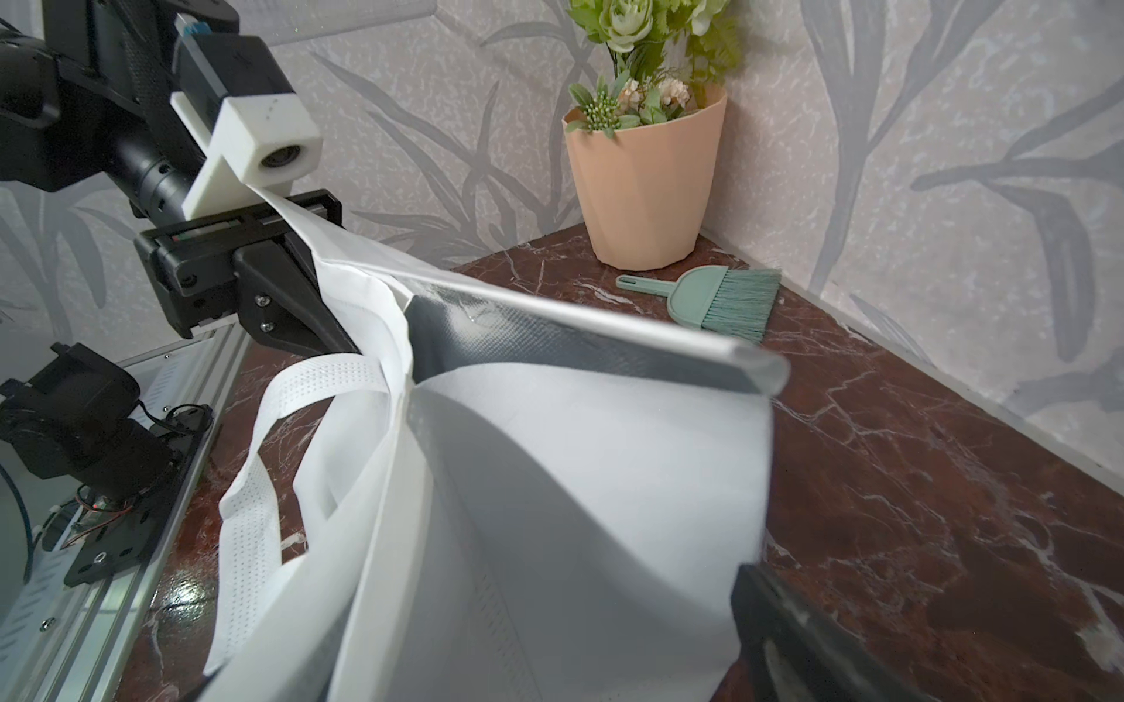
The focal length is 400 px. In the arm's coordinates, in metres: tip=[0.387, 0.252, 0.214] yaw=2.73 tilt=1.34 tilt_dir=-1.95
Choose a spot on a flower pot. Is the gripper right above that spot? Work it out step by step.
Flower pot: at (641, 174)
Spot straight below the gripper: below the image
Offset right in the image ≈ 0.095 m
Offset up in the image ≈ 0.435 m
Image right, in the arm's axes = (cos(yaw), sin(yaw)) = (cos(2.73), sin(2.73)) = (-0.916, 0.400)
Image up, in the arm's axes = (-sin(yaw), cos(yaw)) = (-0.400, -0.916)
Move = offset right · image right + offset up · image up = 0.095 · (-0.916, 0.400) + 0.435 · (-0.400, -0.916) = (-0.261, -0.360) m
New position = tip + move = (0.387, 0.252) + (-0.261, -0.360) = (0.126, -0.108) m
Length of the move = √((-0.261)² + (-0.360)²) = 0.445 m
Lined up (within 0.02 m)? 0.445 ≥ 0.02, so no
